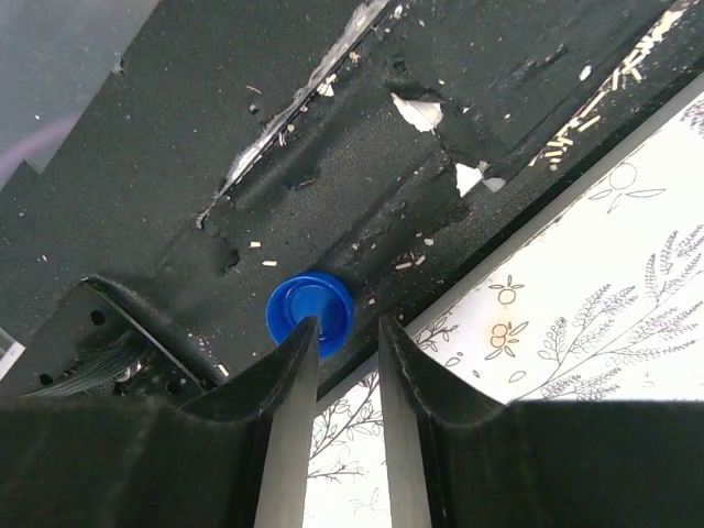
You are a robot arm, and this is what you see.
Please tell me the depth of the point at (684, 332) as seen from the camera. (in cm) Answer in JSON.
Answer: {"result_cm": 14}
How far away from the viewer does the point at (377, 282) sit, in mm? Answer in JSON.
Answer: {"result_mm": 160}
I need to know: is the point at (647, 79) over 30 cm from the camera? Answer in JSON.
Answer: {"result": false}
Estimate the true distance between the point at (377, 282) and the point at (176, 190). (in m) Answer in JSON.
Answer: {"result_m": 0.08}
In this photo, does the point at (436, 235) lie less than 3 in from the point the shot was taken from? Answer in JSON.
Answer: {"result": false}
